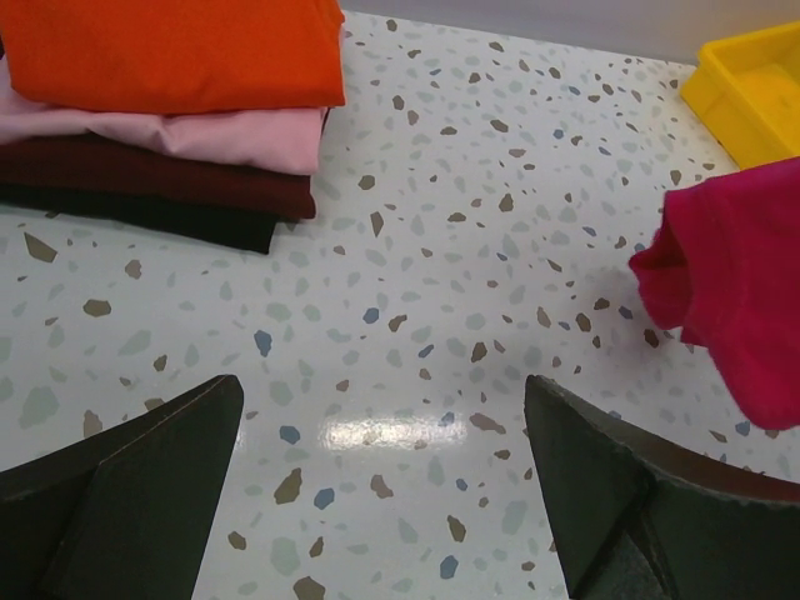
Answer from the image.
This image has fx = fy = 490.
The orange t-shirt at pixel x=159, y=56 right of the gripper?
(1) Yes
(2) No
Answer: (2) No
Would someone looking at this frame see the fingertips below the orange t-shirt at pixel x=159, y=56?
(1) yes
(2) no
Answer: (1) yes
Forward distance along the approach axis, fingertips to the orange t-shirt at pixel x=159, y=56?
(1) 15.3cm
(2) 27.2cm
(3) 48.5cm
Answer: (2) 27.2cm
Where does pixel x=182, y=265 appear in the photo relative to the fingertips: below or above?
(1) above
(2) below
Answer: (1) above
